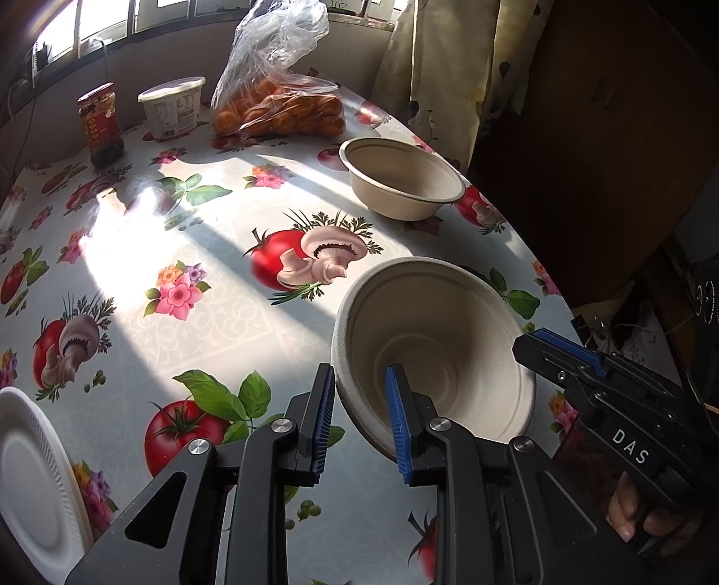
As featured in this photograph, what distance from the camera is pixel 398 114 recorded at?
610mm

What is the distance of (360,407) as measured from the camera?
107 millimetres

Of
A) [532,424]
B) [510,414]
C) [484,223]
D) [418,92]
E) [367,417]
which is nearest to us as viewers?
[367,417]

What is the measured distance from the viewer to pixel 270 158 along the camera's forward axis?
0.301 metres

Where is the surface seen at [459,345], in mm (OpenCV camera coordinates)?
(68, 29, 173)

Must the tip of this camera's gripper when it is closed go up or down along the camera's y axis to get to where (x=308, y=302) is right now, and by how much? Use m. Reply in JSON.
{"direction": "up", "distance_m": 0.035}

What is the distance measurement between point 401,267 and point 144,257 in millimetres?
218

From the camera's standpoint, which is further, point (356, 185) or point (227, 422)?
point (356, 185)

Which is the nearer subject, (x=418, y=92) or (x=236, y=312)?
(x=236, y=312)

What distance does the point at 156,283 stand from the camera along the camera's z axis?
18.1 centimetres

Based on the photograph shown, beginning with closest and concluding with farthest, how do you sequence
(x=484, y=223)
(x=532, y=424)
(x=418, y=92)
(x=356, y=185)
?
(x=532, y=424), (x=356, y=185), (x=484, y=223), (x=418, y=92)

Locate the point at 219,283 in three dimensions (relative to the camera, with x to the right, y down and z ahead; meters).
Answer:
(-0.107, -0.014, 0.194)

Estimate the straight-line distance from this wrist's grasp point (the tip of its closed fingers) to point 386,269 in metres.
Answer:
0.060

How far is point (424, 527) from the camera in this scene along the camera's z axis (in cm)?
12.7

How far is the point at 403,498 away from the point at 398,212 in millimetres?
227

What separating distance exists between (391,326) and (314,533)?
136 mm

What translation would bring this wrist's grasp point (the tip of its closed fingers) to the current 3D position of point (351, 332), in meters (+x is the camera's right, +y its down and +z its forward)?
(-0.003, -0.020, 0.003)

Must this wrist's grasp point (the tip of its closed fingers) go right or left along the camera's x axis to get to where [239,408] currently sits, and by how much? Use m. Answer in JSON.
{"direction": "left", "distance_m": 0.073}

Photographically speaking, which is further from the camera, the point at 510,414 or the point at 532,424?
the point at 532,424

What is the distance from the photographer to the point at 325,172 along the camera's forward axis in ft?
0.992

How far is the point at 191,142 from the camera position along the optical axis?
0.308 metres

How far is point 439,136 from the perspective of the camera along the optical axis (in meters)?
0.479

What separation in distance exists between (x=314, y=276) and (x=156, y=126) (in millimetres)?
391

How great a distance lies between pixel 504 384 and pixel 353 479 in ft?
0.355

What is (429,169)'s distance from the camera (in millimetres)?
286

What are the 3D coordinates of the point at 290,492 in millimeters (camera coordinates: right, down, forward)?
(-39, 110, 129)

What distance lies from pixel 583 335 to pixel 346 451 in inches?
11.66
